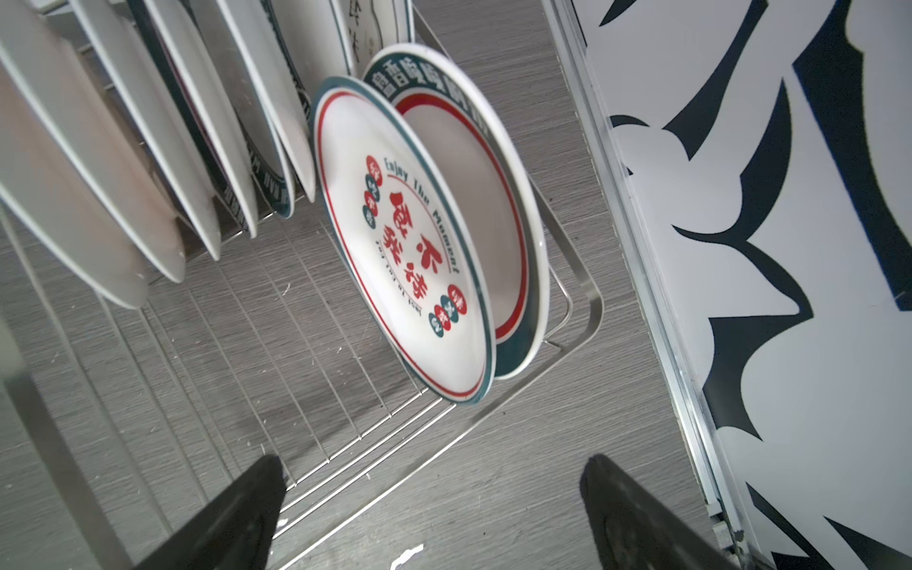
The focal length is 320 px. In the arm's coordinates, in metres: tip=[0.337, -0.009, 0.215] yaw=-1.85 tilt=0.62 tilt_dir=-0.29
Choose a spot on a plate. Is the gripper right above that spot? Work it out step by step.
Plate: at (406, 248)
Spot straight below the gripper: (429, 381)
Gap right in the picture ~ -0.014 m
Gap up in the picture ~ 0.088 m
Picture right, in the arm's axes = (cos(yaw), sin(yaw)) = (cos(-1.85), sin(-1.85)) = (-0.276, -0.961)
Picture up, in the arm's axes = (-sin(yaw), cos(yaw)) = (0.961, -0.276)
Move = gap right * picture right + gap up * picture up = -0.014 * (-0.276, -0.961) + 0.088 * (0.961, -0.276) = (0.088, -0.011) m
New position = tip + move = (0.337, -0.009) + (0.088, -0.011) = (0.425, -0.020) m
Distance to move = sqrt(0.088**2 + (-0.011)**2) = 0.089 m
Lined up (within 0.02 m)? 0.089 >= 0.02, so no
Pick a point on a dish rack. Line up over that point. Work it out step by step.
Dish rack: at (251, 365)
Spot straight below the gripper: (429, 381)
Gap right in the picture ~ -0.159 m
Gap up in the picture ~ 0.016 m
Picture right, in the arm's axes = (cos(yaw), sin(yaw)) = (cos(-1.85), sin(-1.85)) = (-0.276, -0.961)
Picture up, in the arm's axes = (-sin(yaw), cos(yaw)) = (0.961, -0.276)
Move = gap right * picture right + gap up * picture up = -0.159 * (-0.276, -0.961) + 0.016 * (0.961, -0.276) = (0.059, 0.148) m
New position = tip + move = (0.337, -0.009) + (0.059, 0.148) = (0.396, 0.139) m
Distance to move = sqrt(0.059**2 + 0.148**2) = 0.159 m
Already lined up (within 0.02 m)? 0.159 >= 0.02, so no
